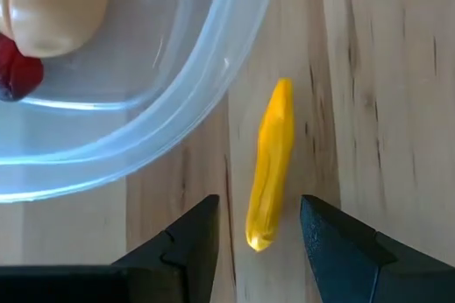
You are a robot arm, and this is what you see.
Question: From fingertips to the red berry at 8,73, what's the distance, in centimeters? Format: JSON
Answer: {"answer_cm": 10.5}

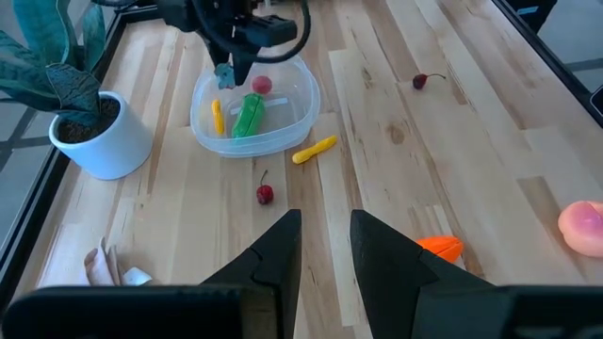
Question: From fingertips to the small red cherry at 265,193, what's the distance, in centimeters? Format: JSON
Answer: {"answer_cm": 26.3}

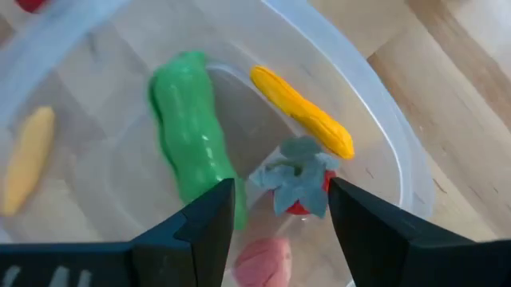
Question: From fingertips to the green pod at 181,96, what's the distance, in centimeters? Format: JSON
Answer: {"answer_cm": 6.0}

